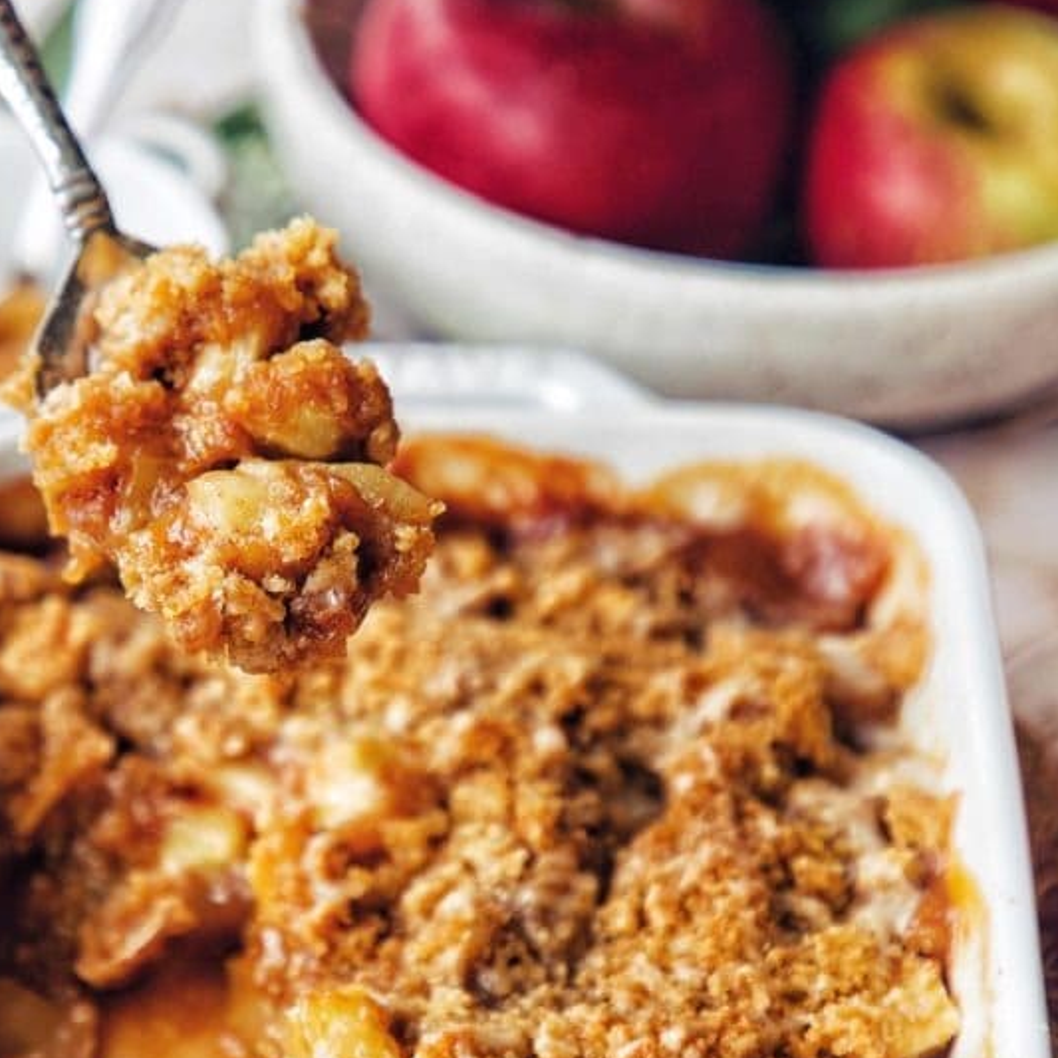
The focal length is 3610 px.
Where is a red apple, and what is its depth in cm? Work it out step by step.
Position in the image: (584, 82)
Edges: (360, 16), (783, 143)
Size in the image = √((783 − 360)² + (143 − 16)²) = 442 px
Physical size ≈ 8.3 cm
Distance from the camera = focal length × physical size ÷ size in the image = 3610 × 8.3 ÷ 442 = 67.8 cm
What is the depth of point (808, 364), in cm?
65.5
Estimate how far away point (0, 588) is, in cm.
57.9
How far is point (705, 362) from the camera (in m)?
0.66
